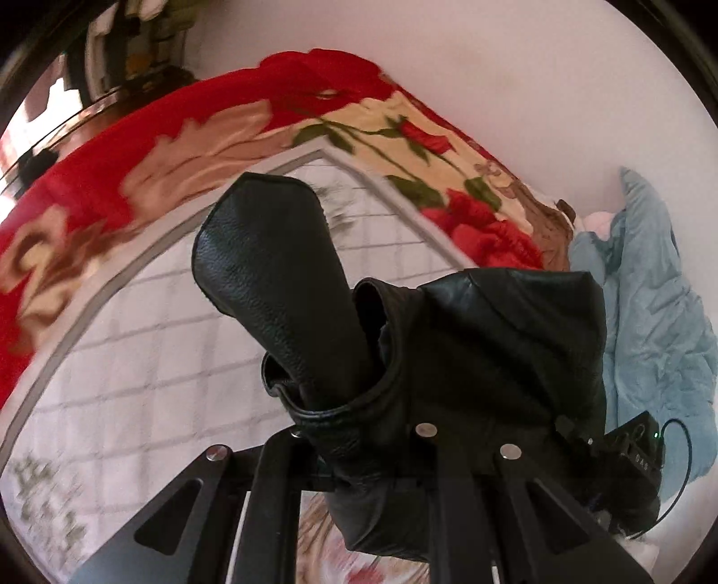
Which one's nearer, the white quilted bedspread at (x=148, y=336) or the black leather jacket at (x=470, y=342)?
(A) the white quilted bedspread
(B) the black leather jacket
B
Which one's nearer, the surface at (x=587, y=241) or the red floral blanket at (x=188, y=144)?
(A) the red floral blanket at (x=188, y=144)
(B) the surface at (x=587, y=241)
A
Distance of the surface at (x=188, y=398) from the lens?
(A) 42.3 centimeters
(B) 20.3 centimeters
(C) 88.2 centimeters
B
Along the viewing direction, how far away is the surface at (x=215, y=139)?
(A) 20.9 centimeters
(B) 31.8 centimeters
B
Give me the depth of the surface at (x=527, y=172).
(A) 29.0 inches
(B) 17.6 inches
A
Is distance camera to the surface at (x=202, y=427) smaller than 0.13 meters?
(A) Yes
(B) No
B
